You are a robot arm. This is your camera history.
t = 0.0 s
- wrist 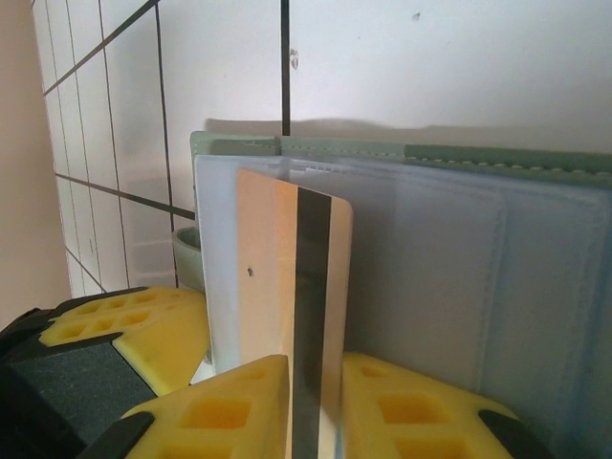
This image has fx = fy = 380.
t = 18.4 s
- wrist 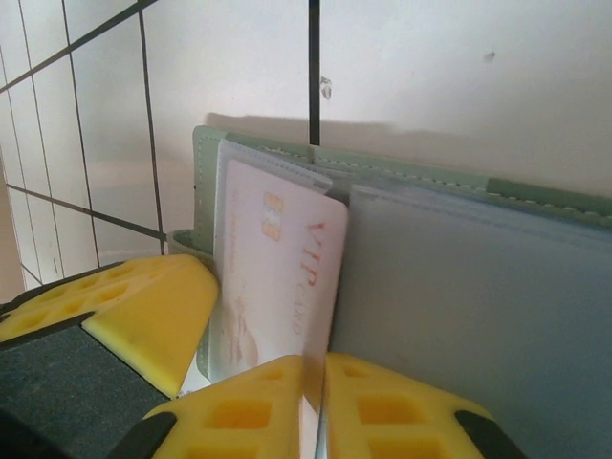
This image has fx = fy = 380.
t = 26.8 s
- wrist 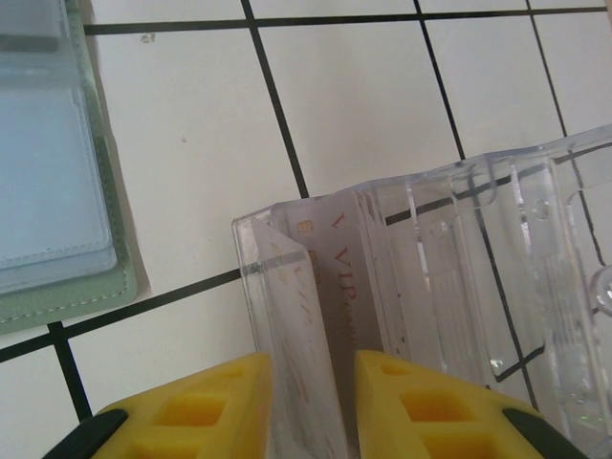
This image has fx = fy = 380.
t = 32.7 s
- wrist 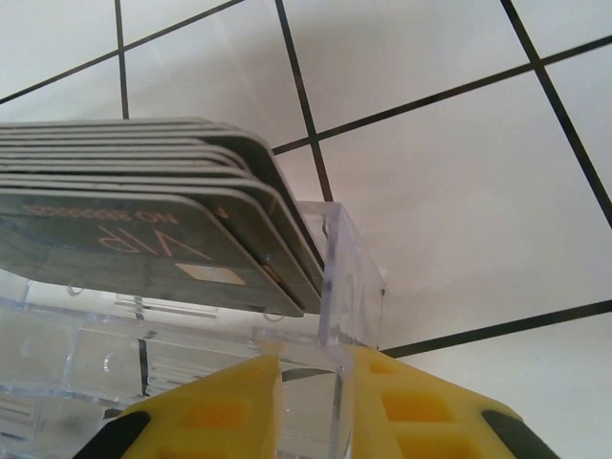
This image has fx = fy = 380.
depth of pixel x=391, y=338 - 0.15 metres
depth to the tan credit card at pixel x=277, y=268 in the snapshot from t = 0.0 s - 0.10 metres
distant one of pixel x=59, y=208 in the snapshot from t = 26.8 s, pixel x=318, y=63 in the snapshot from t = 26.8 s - Pixel x=318, y=63 in the snapshot from t = 26.8 s
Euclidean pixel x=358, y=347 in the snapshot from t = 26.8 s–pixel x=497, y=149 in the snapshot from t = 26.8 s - 0.17 metres
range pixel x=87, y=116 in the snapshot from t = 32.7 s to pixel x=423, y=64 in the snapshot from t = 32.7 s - 0.19 metres
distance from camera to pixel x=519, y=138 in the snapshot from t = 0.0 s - 0.07 metres
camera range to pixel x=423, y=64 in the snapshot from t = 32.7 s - 0.17 metres
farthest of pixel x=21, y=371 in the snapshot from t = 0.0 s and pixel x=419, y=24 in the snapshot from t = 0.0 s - Pixel x=21, y=371 in the snapshot from t = 0.0 s
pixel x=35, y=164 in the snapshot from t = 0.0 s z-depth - 0.50 metres
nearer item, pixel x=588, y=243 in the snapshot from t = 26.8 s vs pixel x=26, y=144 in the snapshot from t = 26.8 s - Pixel x=26, y=144 in the snapshot from t = 26.8 s
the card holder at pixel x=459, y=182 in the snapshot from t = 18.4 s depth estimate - 0.08 metres
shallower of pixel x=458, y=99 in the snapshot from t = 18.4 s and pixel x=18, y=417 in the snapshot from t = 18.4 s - Pixel x=458, y=99 in the snapshot from t = 18.4 s
